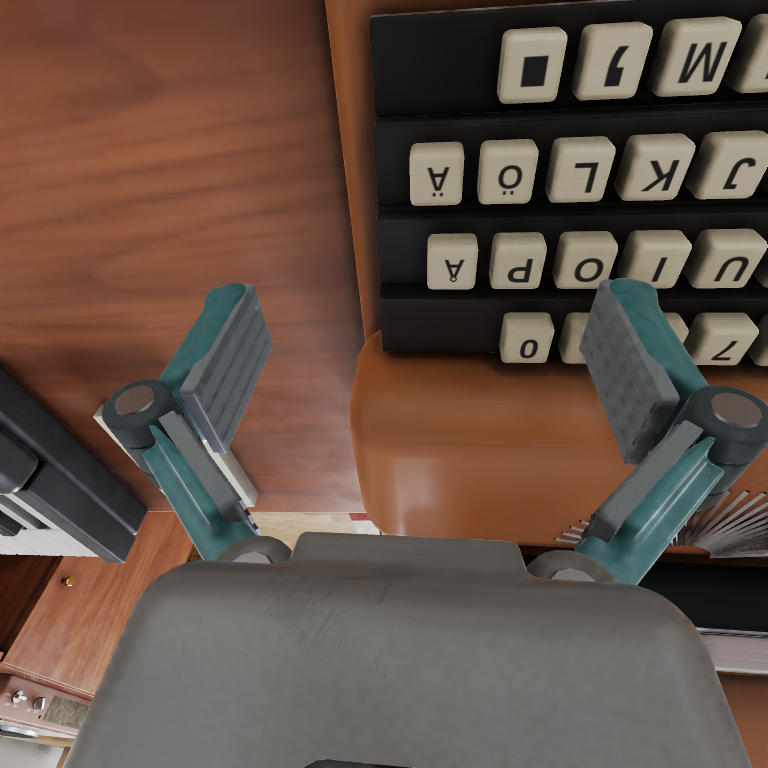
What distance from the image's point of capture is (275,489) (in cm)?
39.1

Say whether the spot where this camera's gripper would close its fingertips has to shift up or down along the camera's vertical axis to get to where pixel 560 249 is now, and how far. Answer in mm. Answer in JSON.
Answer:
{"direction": "up", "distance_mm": 25}

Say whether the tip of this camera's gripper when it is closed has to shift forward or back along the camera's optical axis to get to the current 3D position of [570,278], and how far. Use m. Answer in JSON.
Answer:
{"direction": "forward", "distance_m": 0.019}

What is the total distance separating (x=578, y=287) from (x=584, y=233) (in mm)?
18

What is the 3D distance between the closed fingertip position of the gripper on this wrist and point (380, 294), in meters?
0.04

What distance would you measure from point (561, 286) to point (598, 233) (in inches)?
0.79

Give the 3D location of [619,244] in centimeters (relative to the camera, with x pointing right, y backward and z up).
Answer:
(8.2, -15.6, 4.9)

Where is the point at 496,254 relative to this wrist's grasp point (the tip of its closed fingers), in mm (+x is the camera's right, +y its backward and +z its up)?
(27, -15, 22)

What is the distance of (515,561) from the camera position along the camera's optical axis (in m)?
0.06

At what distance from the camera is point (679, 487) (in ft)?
0.27

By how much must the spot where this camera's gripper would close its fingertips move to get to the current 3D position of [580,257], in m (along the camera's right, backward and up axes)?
(0.054, -0.013, 0.021)

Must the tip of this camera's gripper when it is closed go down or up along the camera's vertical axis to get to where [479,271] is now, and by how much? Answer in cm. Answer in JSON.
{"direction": "up", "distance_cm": 2.1}

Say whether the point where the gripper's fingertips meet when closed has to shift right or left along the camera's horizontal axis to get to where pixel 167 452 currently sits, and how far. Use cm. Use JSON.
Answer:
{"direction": "left", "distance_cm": 5.4}

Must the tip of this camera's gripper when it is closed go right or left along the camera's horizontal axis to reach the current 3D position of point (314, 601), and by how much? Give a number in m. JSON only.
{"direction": "left", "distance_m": 0.019}

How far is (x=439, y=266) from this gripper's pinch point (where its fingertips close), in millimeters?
29

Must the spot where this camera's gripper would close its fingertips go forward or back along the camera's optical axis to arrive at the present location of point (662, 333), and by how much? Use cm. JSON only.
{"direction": "back", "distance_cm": 3.2}

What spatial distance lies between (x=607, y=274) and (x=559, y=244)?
0.062 feet

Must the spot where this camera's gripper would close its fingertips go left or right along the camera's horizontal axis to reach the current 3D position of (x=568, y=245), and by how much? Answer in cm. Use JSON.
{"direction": "right", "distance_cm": 4.9}

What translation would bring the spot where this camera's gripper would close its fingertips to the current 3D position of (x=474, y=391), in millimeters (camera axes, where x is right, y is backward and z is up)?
(24, -38, -24)

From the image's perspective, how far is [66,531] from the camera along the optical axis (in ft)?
1.17
